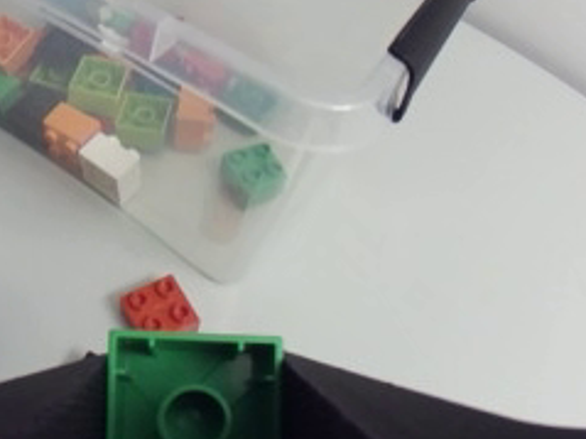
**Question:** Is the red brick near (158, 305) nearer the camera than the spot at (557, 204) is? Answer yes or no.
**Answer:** Yes

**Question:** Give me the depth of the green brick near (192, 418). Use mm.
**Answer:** It's roughly 91 mm from the lens.

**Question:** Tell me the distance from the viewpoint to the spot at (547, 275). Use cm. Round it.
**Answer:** About 39 cm.

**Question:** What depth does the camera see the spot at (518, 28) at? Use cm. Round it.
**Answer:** About 54 cm from the camera.

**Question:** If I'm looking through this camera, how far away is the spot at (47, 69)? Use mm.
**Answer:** The camera is 246 mm from the spot at (47, 69).

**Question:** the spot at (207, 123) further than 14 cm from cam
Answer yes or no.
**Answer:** Yes

